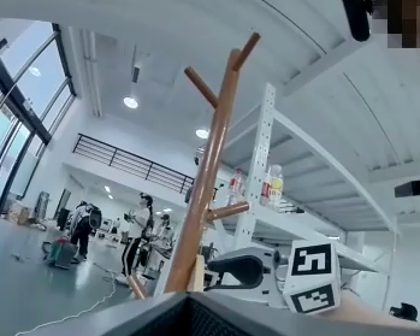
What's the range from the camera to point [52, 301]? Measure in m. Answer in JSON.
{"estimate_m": 1.04}

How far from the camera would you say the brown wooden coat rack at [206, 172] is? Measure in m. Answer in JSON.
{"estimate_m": 0.27}

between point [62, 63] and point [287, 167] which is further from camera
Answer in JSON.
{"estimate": "point [62, 63]"}

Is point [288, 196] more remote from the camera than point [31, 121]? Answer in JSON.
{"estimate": false}

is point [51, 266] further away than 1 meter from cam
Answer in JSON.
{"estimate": true}

